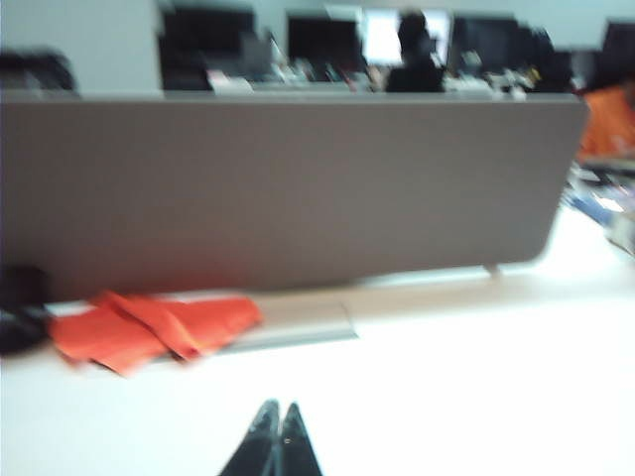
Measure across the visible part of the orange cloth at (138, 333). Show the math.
Real span ≈ 26.4 cm
Endpoints: (50, 330), (234, 337)
Apparent span = sqrt((234 - 50)^2 + (337 - 330)^2) = 184 px
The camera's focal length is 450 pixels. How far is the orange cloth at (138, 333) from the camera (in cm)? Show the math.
Depth = focal length * real span / apparent span = 450 * 26.4 / 184 = 64.6 cm
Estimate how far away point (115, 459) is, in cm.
48.8
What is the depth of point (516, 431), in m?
0.540
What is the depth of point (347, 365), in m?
0.634
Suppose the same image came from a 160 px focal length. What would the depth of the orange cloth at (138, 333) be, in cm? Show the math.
Depth = focal length * real span / apparent span = 160 * 26.4 / 184 = 23.0 cm
